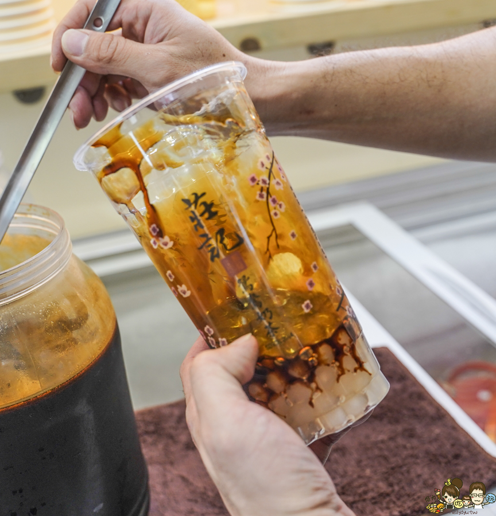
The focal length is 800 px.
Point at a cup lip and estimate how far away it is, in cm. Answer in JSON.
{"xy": [155, 97], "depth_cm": 37.8}
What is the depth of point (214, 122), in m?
0.40
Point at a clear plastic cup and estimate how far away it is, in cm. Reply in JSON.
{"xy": [237, 245], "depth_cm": 38.5}
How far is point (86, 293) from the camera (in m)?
0.47
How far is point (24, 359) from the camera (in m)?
0.43
